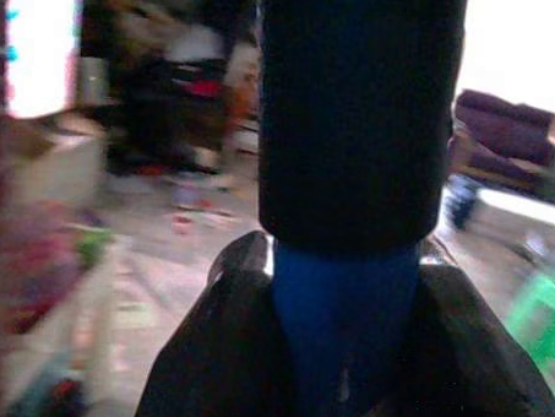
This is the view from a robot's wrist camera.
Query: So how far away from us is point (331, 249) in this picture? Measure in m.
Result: 0.061 m
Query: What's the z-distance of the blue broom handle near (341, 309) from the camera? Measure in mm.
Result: 64 mm
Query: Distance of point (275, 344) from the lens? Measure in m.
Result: 0.068 m
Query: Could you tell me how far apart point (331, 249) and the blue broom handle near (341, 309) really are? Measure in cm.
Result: 0.9 cm
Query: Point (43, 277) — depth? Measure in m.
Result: 0.807 m
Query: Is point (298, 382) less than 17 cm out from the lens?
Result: yes
